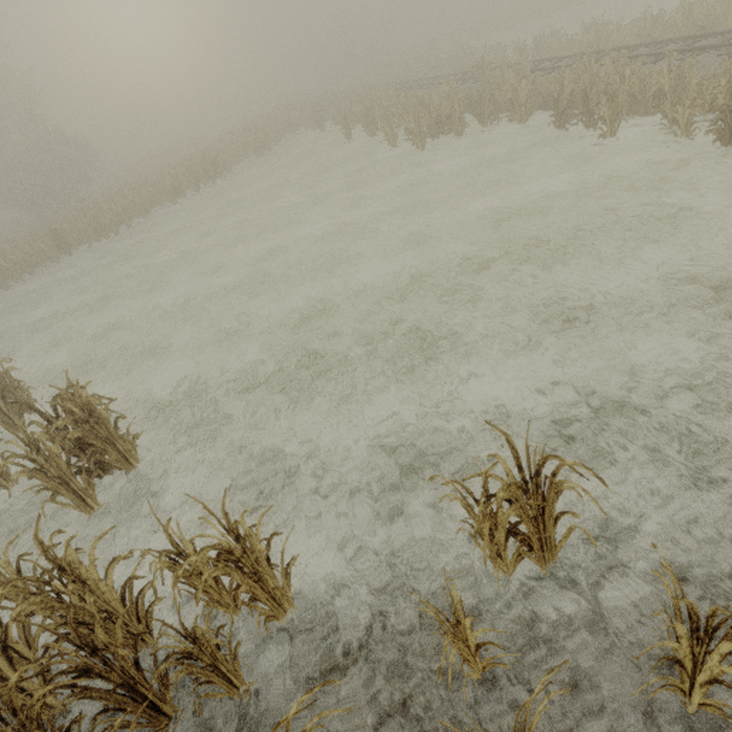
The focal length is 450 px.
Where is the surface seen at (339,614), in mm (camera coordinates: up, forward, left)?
(-2465, 4681, 255)

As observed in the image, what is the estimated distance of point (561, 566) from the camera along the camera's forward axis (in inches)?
170

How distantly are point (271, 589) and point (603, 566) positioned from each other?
3.08 metres

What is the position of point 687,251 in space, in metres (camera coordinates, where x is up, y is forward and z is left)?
(1.96, 7.50, -5.48)

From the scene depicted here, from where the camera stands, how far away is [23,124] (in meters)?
32.6

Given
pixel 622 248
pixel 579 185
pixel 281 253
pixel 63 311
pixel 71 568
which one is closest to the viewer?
pixel 71 568

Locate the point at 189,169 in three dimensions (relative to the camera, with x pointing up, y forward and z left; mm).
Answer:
(11900, 26989, 10609)

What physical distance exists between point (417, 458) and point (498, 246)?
6.04 meters

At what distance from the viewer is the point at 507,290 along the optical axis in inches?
332

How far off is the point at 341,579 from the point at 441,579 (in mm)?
1093

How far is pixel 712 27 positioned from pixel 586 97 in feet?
27.9

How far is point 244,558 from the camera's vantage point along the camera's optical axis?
172 inches

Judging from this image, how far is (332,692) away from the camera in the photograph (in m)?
4.16

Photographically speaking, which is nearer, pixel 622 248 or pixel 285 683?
pixel 285 683

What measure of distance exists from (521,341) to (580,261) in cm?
255

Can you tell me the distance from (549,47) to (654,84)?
16.0m

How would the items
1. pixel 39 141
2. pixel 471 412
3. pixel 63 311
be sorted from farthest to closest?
pixel 39 141 > pixel 63 311 > pixel 471 412

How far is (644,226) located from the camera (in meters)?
8.60

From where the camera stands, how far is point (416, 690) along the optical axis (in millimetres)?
3950

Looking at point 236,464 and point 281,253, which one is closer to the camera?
point 236,464

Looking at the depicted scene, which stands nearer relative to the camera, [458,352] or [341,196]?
[458,352]

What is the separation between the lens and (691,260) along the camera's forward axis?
7.28 m
